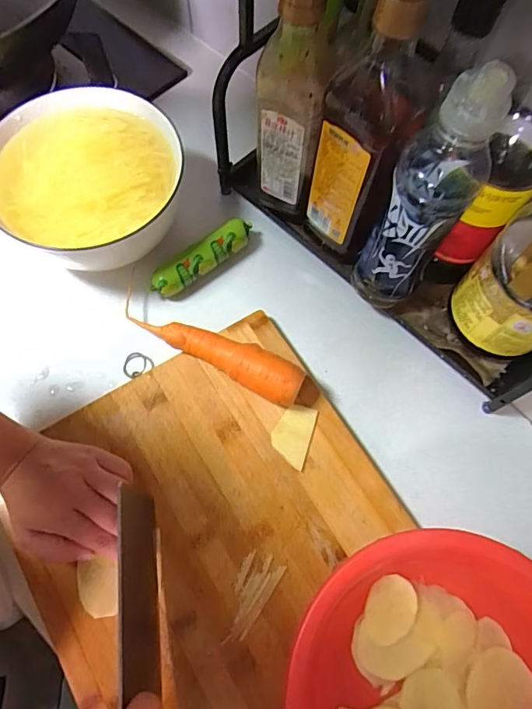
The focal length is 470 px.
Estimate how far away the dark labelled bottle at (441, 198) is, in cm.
38.9
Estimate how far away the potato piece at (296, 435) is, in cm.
44.4
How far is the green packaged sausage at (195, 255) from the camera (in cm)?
51.8
